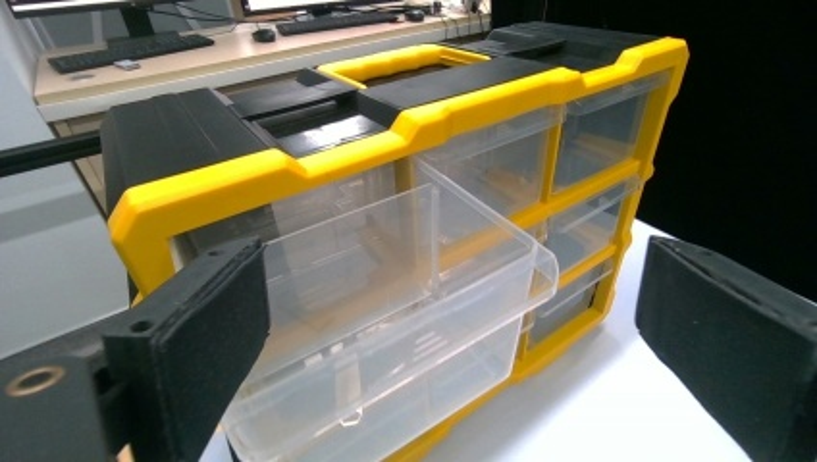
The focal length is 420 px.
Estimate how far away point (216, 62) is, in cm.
114.5
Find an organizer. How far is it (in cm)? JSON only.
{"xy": [390, 162], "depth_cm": 21.8}
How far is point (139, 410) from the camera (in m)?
0.060
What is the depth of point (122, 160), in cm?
18.1
